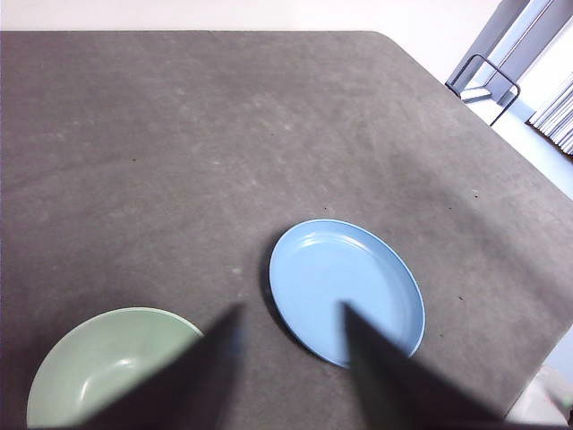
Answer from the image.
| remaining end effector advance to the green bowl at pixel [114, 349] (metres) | 0.186 |
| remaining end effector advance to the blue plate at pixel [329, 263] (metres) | 0.364 |
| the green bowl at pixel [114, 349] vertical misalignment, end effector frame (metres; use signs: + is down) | +0.162 |
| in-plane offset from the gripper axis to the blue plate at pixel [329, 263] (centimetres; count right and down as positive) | (+4.5, +17.1) |
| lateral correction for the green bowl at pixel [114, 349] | left |
